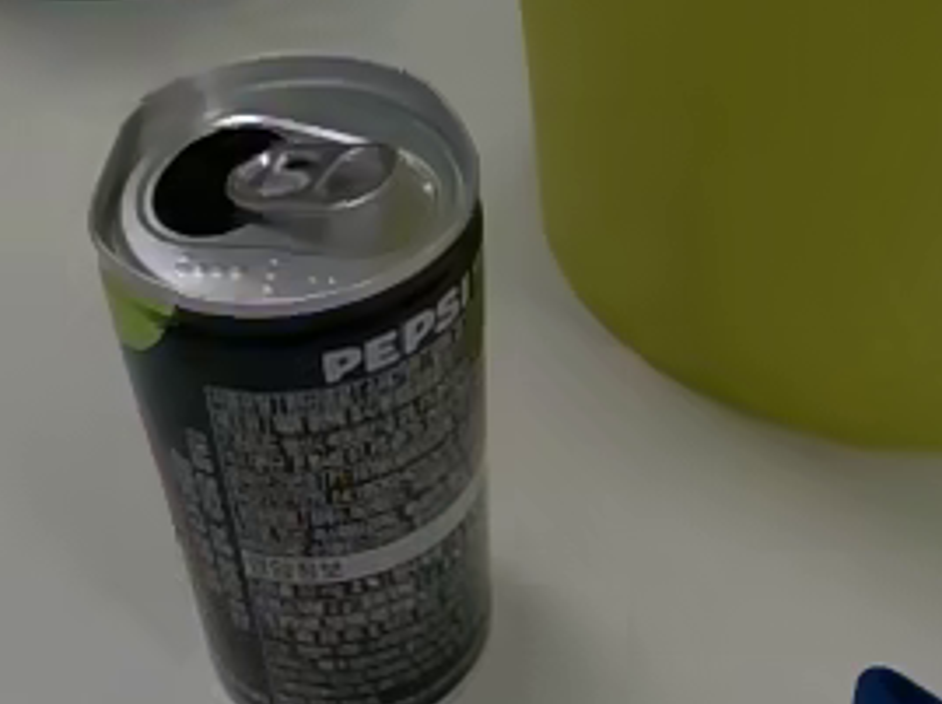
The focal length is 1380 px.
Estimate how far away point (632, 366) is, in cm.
29.1
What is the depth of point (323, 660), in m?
0.215
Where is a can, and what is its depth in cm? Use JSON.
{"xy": [302, 397], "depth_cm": 17.2}
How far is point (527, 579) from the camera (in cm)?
25.4
